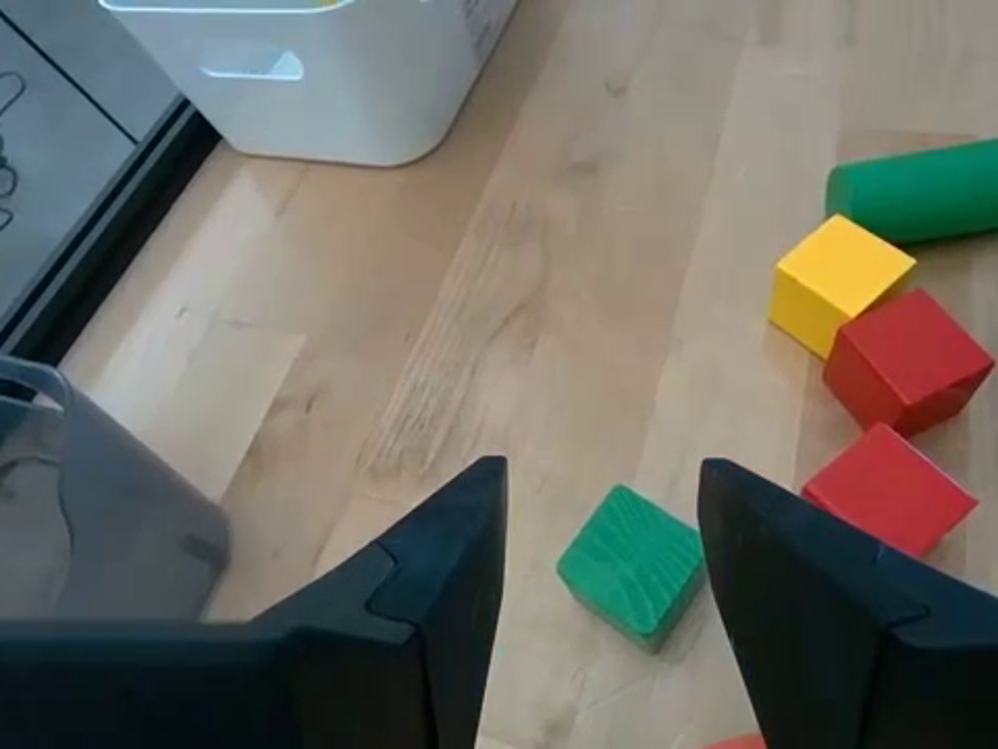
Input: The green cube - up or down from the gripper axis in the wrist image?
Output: down
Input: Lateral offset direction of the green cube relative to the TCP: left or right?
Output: right
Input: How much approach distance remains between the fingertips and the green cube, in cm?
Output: about 4.9 cm
